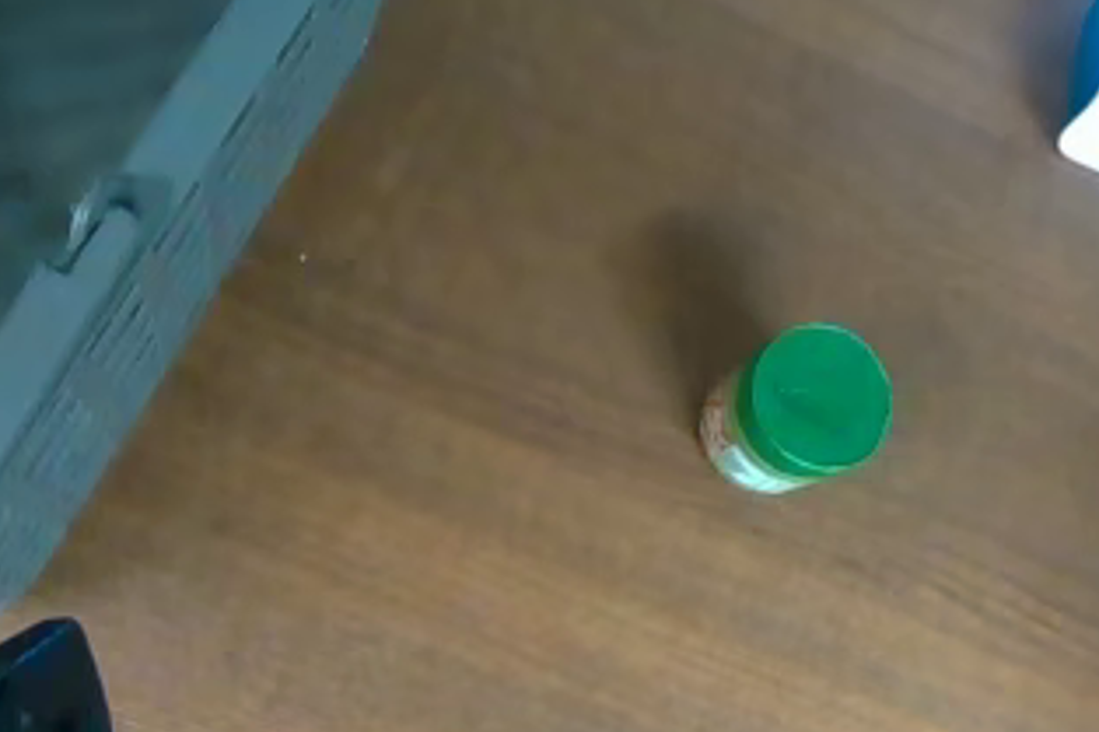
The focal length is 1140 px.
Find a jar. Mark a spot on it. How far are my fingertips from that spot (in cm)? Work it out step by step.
Where the fingertips would meet: at (662, 679), depth: about 9.5 cm
Jar: at (796, 415), depth: about 49.1 cm
Forward = object depth - fingertip depth = 49.1 - 9.5 = 39.6 cm
Right of the fingertips: about 5.3 cm
Down from the fingertips: about 2.6 cm
Total distance = sqrt(forward^2 + right^2 + down^2) = sqrt(39.6^2 + 5.3^2 + 2.6^2) = 40.0 cm
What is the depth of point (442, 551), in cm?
52.3
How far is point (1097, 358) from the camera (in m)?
0.65
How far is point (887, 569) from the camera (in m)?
0.58
